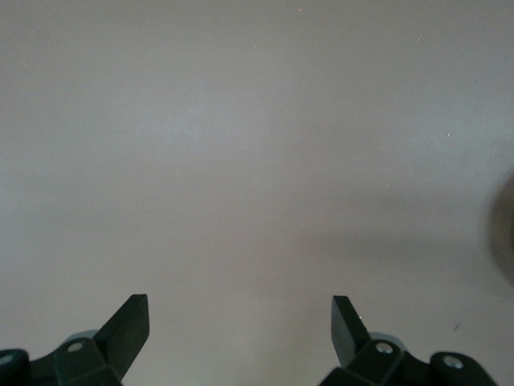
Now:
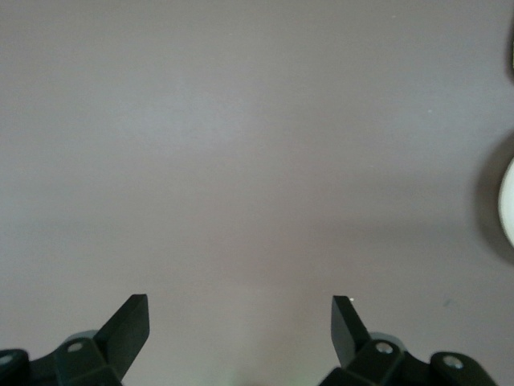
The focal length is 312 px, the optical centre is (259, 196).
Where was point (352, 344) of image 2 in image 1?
on the gripper
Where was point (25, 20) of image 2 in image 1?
[53, 22]
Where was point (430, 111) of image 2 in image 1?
[448, 134]
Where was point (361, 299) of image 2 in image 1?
[367, 317]
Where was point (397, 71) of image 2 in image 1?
[419, 93]
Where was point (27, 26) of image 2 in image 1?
[55, 28]
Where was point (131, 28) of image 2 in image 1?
[156, 35]
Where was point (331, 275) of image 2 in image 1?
[340, 292]
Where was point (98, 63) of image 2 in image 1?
[121, 67]
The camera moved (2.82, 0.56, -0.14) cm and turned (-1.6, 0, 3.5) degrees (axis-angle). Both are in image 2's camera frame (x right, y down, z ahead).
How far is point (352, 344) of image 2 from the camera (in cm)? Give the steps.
Same point in image 1: it moves with the camera, so can't triangulate
Estimated depth ≈ 11.5 cm
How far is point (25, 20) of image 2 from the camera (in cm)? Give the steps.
Same point in image 1: (53, 22)
Lens distortion: small
Without the rotation = (53, 22) rotated by (1.6, 0, -3.5) degrees = (39, 24)
Disparity in x = 39 − 25 = 14 px
Pixels from centre = 39 − 259 = -220 px
Depth = (focal length × move right − pixels from centre × move ahead) / disparity = (312 × 2.82 − (-220) × (-0.14)) / 14 = (879.84 − 30.8) / 14 = 849.04 / 14 = 60.6 cm
